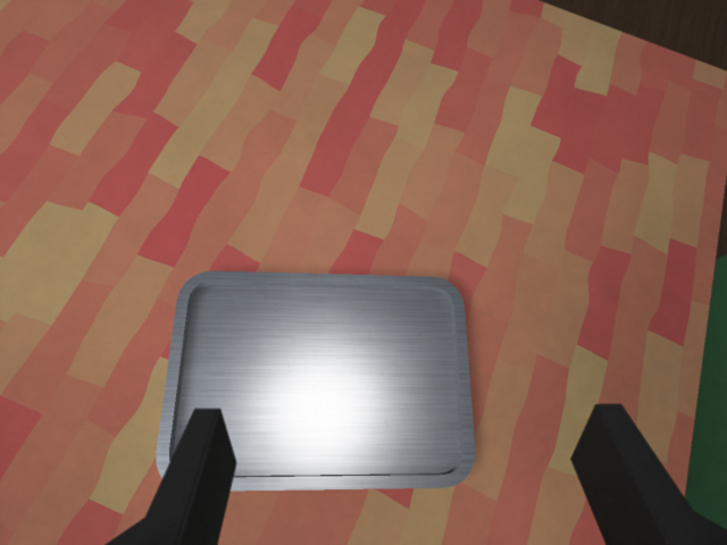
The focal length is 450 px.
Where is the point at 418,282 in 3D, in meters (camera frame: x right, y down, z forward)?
(0.042, 0.007, 0.345)

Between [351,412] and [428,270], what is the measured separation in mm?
125

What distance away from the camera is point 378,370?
0.330 m

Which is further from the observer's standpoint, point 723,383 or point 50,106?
point 723,383

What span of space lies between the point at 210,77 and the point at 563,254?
1.123 feet

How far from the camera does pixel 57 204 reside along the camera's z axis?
351mm

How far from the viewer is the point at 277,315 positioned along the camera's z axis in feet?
1.102

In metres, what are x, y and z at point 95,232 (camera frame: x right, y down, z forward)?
(-0.205, -0.031, 0.347)

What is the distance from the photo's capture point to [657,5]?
4.531 ft

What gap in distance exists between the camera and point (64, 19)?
0.408m

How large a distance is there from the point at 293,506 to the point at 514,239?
0.263 m

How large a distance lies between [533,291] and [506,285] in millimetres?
23

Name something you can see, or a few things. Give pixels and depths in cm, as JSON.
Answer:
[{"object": "tray", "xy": [325, 378], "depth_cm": 32.4}]

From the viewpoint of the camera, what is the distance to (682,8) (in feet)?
4.548

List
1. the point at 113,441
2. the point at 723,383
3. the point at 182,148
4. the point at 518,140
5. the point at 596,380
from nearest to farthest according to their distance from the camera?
the point at 113,441
the point at 596,380
the point at 182,148
the point at 518,140
the point at 723,383

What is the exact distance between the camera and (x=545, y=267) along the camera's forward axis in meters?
0.372

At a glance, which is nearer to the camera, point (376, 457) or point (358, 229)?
point (376, 457)

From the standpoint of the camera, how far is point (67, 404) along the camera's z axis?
0.306 m
